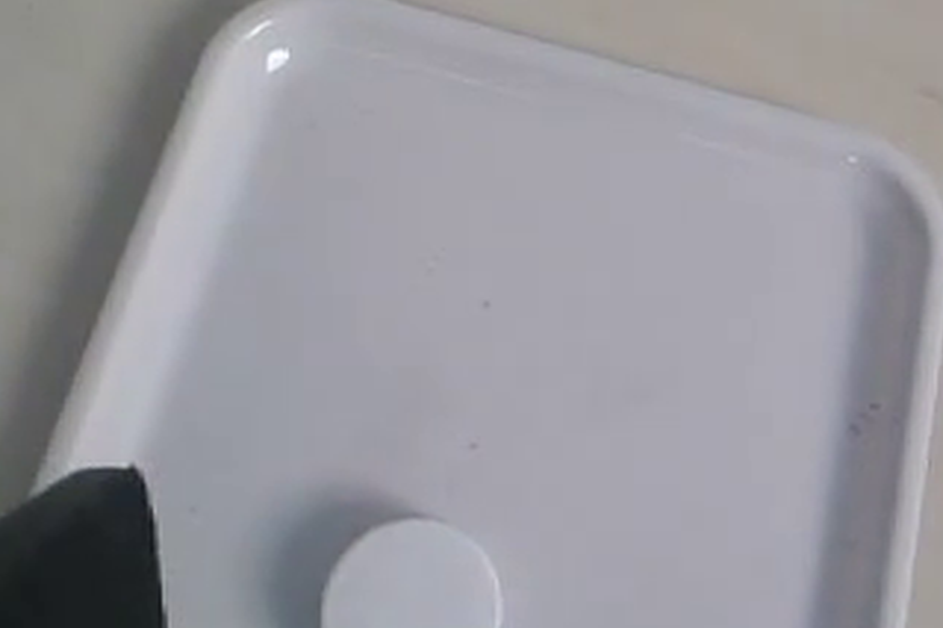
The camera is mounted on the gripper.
Determine the axial distance between the fingertips and the tray located at (661, 402). I need it in millimetres.
Answer:
206
Where does the tray located at (661, 402) sit laterally compared with the fingertips in millimetres?
Answer:
right by 8
